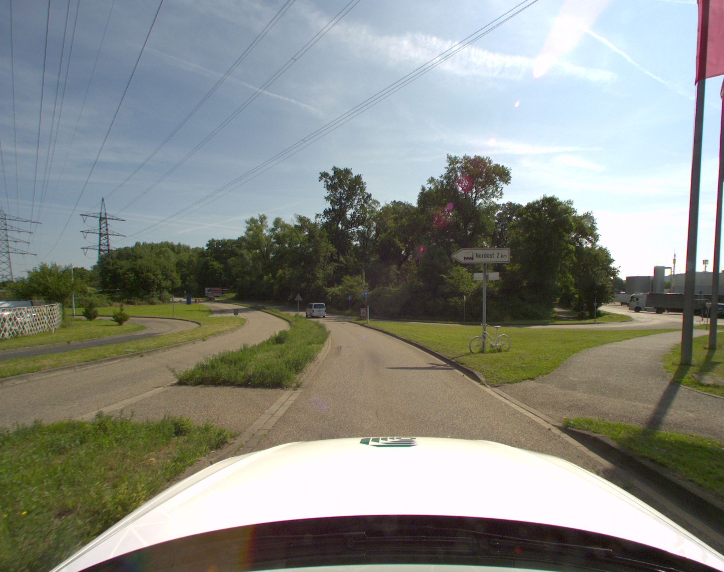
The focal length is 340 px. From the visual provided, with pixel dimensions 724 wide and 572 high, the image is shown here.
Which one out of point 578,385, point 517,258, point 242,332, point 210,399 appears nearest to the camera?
point 210,399

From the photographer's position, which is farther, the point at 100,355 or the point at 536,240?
the point at 536,240

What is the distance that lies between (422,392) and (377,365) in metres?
3.58

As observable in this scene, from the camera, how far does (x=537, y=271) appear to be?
138 ft

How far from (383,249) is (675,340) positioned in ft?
163

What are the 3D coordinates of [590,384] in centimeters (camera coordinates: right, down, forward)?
(474, 201, 668)

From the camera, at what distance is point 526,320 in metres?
39.6

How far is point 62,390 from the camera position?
7.40m

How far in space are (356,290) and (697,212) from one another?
47.3 metres

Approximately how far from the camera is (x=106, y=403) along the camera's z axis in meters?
5.99

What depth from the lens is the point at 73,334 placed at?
23995 millimetres

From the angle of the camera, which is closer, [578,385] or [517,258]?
[578,385]

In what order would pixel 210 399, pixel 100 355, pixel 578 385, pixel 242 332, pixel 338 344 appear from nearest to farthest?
1. pixel 210 399
2. pixel 578 385
3. pixel 100 355
4. pixel 338 344
5. pixel 242 332

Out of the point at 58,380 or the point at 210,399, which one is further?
the point at 58,380

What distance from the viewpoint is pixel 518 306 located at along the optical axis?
4095 centimetres

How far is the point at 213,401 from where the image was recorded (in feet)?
19.9

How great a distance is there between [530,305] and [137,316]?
186 feet

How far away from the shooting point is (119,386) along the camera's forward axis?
743 centimetres

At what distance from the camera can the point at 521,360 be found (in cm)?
964

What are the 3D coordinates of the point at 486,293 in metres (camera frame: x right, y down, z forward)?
(15.43, 0.92, 41.05)

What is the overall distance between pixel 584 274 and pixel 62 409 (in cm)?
5995

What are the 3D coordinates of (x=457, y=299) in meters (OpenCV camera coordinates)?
(11.76, 1.68, 40.80)

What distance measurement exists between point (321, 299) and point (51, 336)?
44.5m
